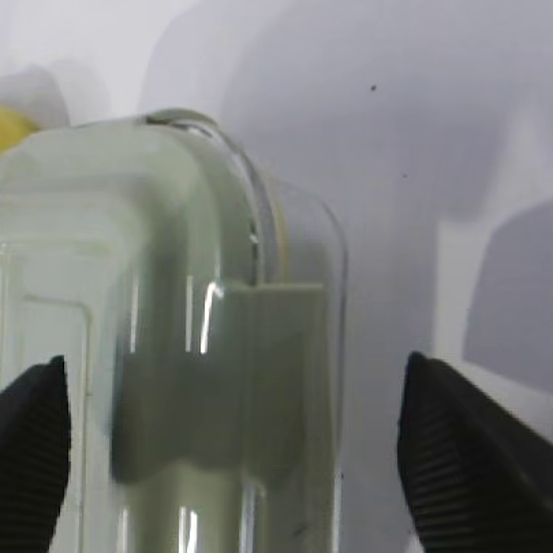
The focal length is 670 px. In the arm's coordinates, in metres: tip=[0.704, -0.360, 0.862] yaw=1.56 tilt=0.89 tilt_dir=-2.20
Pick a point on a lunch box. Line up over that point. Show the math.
Lunch box: pixel (160, 370)
Going straight down, the gripper lands at: (231, 402)
Offset right in the picture ~ -0.005 m
Offset up in the picture ~ 0.007 m
Picture right, in the arm's axes = (cos(yaw), sin(yaw)) = (cos(1.56), sin(1.56)) = (0.011, 1.000)
Picture up, in the arm's axes = (-sin(yaw), cos(yaw)) = (-1.000, 0.011)
Move = offset right * picture right + offset up * picture up = -0.005 * (0.011, 1.000) + 0.007 * (-1.000, 0.011) = (-0.007, -0.005) m
Goal = tip + move = (0.704, -0.360) + (-0.007, -0.005) = (0.697, -0.365) m
Distance to move = sqrt((-0.007)**2 + (-0.005)**2) = 0.009 m
Lined up already (within 0.02 m)? 0.009 < 0.02, so yes
